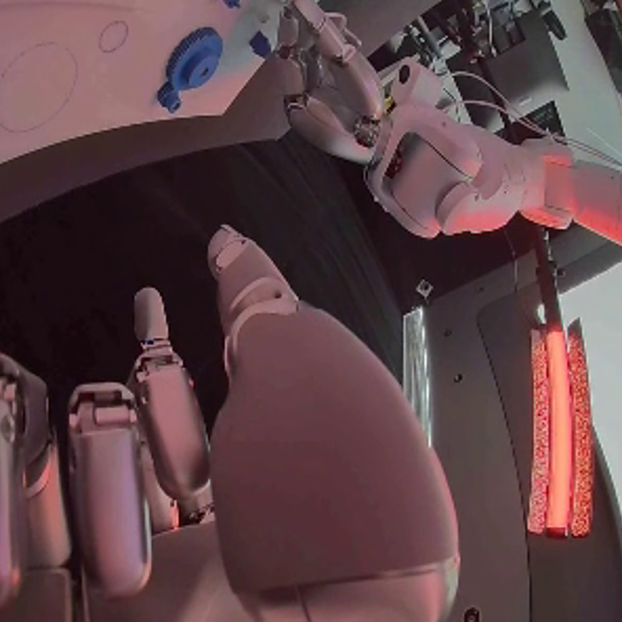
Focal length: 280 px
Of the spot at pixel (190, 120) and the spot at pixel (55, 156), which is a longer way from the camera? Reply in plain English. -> Measured from the camera, the farther of the spot at pixel (190, 120) and the spot at pixel (55, 156) is the spot at pixel (190, 120).
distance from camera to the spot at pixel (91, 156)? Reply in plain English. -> Relative to the camera, the spot at pixel (91, 156) sits at a depth of 21.9 cm.
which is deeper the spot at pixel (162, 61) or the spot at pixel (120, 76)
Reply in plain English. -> Given the spot at pixel (162, 61) and the spot at pixel (120, 76), the farther one from the lens is the spot at pixel (162, 61).
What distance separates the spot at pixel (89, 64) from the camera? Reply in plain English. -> From where the picture was taken, the spot at pixel (89, 64) is about 13.2 cm away.
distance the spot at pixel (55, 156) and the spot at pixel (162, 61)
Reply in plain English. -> Taking depth into account, the spot at pixel (55, 156) and the spot at pixel (162, 61) are 12.0 cm apart.
